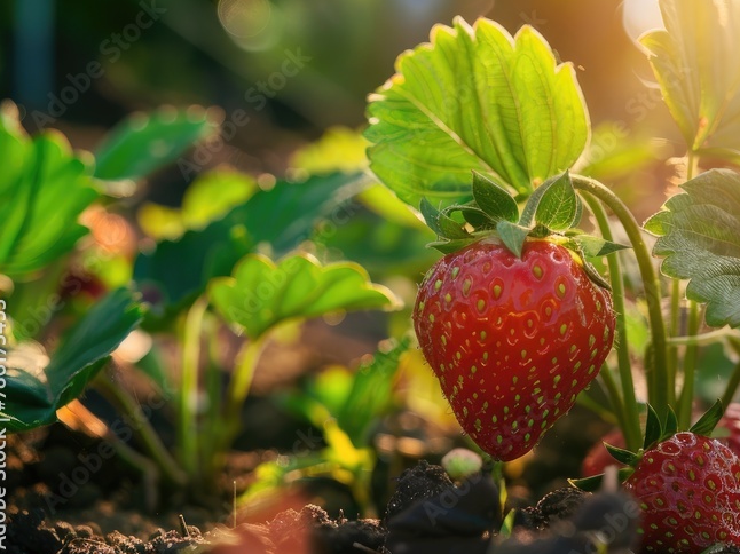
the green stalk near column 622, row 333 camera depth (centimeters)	23.8
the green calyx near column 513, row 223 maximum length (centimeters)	3.6
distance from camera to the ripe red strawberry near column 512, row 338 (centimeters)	20.8
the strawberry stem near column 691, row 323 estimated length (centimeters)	5.5
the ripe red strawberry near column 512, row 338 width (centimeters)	3.7
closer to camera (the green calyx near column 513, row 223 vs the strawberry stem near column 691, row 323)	green calyx
